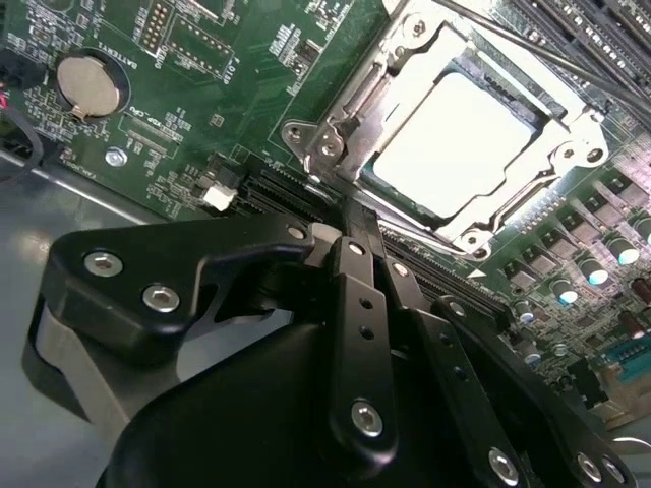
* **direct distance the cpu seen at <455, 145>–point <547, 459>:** 10cm
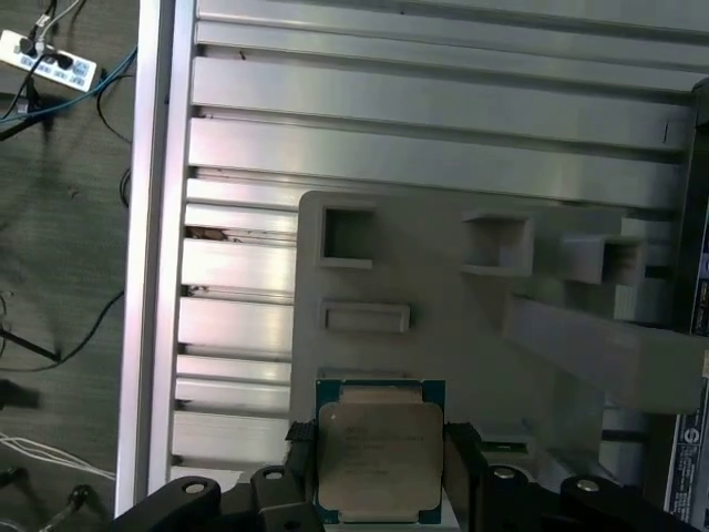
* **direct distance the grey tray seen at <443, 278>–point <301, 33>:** 19cm
